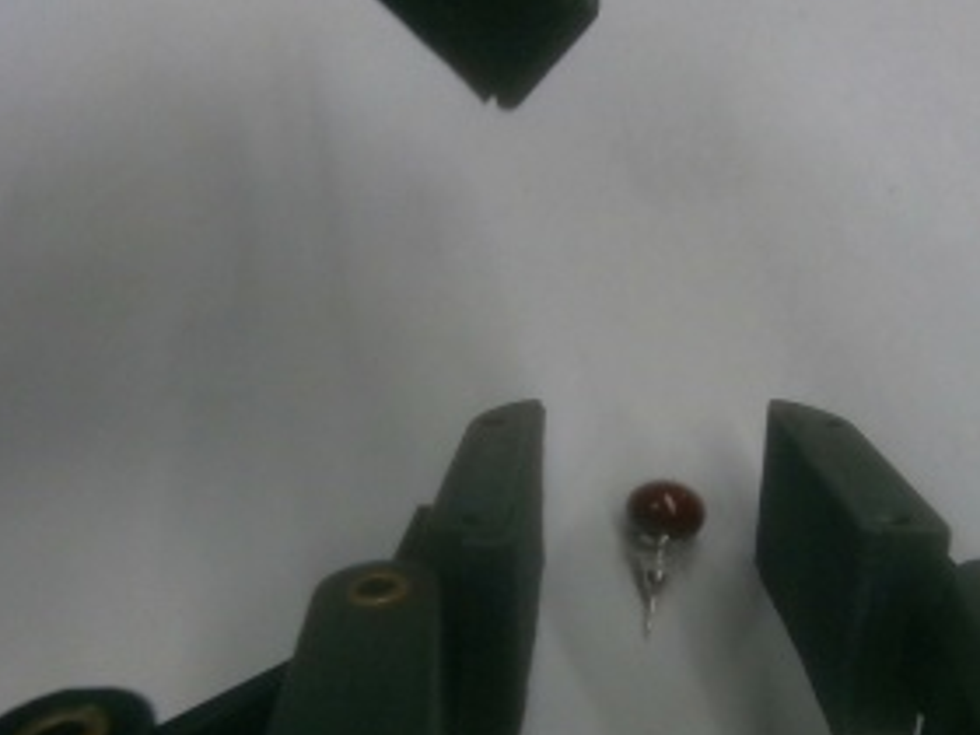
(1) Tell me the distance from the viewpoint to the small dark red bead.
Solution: Approx. 11.0 cm.
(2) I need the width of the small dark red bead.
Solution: Approx. 1.1 cm.
